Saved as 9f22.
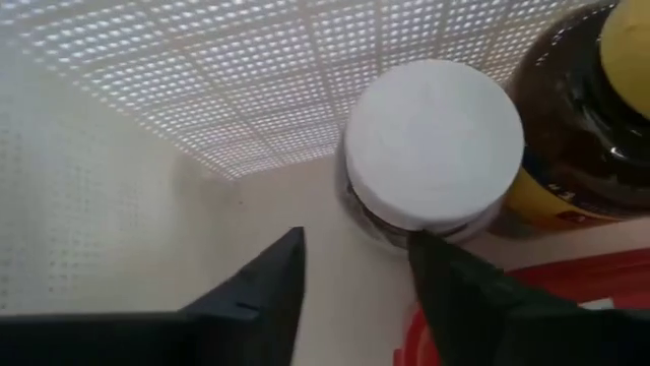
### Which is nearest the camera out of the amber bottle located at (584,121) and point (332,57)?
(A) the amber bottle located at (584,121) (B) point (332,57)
A

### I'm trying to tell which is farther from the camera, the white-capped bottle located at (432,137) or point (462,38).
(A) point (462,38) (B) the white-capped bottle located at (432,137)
A

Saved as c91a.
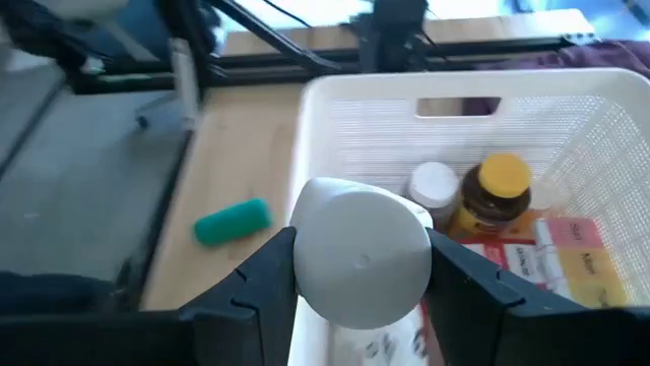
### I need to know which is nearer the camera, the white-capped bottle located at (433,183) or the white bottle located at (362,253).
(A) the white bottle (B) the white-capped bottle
A

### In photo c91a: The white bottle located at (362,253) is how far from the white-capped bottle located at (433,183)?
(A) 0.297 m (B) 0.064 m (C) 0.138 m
A

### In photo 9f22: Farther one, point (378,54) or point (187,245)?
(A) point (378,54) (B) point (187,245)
B

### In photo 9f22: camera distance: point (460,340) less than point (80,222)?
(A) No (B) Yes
B

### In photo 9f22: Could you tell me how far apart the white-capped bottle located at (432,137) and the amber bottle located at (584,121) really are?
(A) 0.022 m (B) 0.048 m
B

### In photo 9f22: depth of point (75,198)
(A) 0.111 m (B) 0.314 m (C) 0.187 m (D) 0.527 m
A

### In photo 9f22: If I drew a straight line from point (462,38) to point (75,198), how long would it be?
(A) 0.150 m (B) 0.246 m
A

